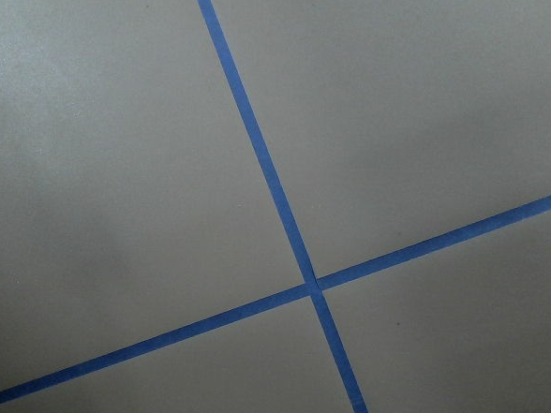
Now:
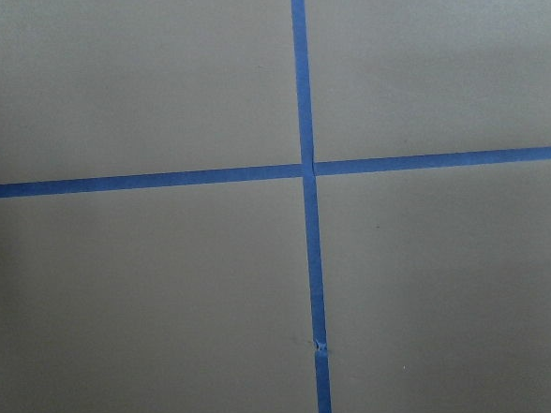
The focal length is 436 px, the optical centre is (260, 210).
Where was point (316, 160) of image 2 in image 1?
[317, 276]
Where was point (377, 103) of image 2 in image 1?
[359, 205]
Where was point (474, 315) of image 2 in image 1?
[527, 386]
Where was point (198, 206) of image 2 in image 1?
[223, 348]
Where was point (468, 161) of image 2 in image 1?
[469, 234]
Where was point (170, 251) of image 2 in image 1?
[210, 396]
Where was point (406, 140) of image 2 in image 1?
[399, 233]
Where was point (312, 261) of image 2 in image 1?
[344, 373]
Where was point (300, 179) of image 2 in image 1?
[308, 298]
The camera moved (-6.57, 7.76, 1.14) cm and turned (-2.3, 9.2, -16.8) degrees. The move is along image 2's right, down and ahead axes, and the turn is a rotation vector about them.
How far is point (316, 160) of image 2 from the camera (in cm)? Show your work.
In image 1: (317, 276)
Lens distortion: small
With the camera's turn undone = (317, 276) rotated by (2.3, -9.2, 16.8) degrees = (229, 261)
Disparity in y = 261 - 160 = 101 px
Pixels from centre = 261 - 210 = 51 px
Depth = (focal length * move down - pixels from centre * move ahead) / disparity = (436 * 7.76 - 51 * 1.14) / 101 = (3383.36 - 58.14) / 101 = 3325.22 / 101 = 32.9 cm
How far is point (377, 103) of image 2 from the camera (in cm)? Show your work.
In image 1: (359, 205)
Lens distortion: small
With the camera's turn undone = (359, 205) rotated by (2.3, -9.2, 16.8) degrees = (288, 206)
Disparity in y = 206 - 103 = 103 px
Pixels from centre = 206 - 210 = -4 px
Depth = (focal length * move down - pixels from centre * move ahead) / disparity = (436 * 7.76 - (-4) * 1.14) / 103 = (3383.36 - (-4.56)) / 103 = 3387.92 / 103 = 32.9 cm
